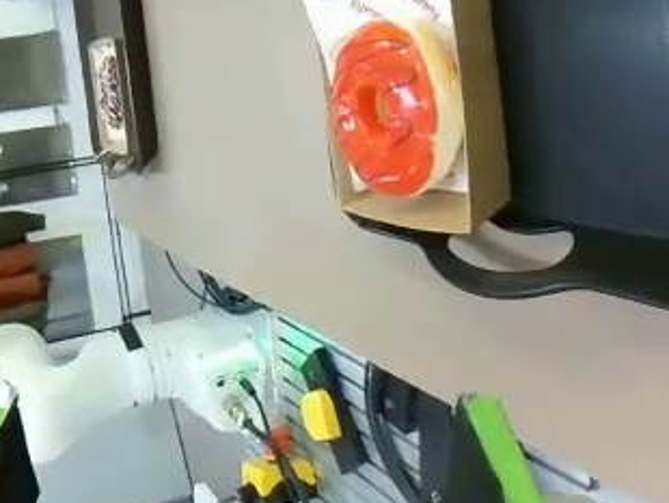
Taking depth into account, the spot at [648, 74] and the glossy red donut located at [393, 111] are 143 millimetres apart.
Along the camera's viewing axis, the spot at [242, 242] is 734 millimetres out.
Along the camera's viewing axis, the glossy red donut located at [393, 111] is 397 millimetres out.
